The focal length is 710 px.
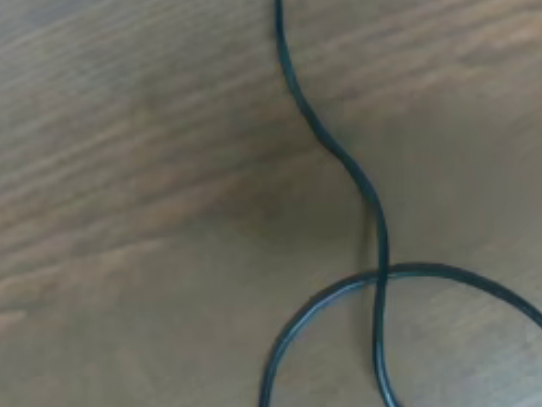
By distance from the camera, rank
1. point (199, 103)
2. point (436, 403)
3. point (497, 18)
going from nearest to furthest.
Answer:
point (436, 403), point (497, 18), point (199, 103)

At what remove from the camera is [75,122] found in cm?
38.7

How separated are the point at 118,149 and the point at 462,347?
0.644 feet

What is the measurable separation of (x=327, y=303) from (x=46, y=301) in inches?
5.30

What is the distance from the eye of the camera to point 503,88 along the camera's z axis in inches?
13.23

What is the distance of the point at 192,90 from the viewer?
37.6 centimetres

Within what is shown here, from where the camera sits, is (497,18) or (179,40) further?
(179,40)

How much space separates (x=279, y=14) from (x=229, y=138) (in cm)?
7.1

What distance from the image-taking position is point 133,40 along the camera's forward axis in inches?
15.47

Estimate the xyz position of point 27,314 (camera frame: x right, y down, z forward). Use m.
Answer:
(-0.112, 0.053, 0.363)

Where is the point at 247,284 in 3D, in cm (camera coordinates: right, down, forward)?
(-1.0, 3.8, 34.1)

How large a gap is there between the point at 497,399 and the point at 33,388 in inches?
8.35

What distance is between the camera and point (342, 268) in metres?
0.331

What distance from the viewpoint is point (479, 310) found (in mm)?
310

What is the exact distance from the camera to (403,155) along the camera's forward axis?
0.339 meters

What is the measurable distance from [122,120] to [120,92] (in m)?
0.016

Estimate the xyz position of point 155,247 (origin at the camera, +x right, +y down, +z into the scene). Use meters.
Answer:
(-0.053, 0.021, 0.357)

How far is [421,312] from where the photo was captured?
0.317 meters

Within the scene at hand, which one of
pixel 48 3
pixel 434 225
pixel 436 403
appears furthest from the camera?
pixel 48 3

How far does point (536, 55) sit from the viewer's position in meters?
0.336

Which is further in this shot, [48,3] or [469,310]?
[48,3]

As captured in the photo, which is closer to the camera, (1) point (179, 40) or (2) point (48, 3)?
(1) point (179, 40)

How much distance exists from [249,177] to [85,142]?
0.286ft
